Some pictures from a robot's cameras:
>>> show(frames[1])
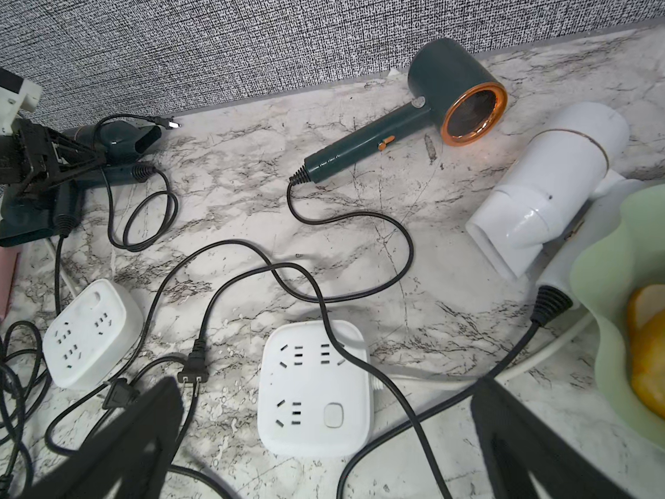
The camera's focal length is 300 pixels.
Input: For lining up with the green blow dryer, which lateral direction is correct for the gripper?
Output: right
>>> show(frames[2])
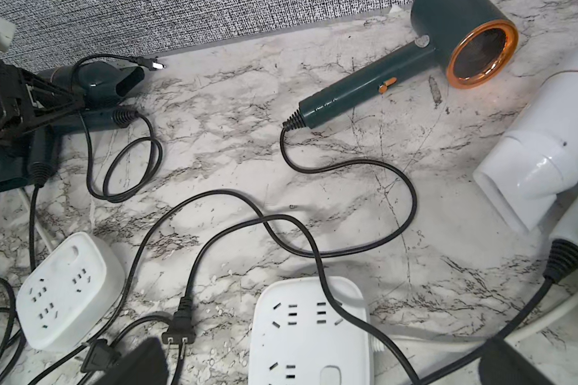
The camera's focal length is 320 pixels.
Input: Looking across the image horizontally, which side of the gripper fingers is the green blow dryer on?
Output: right
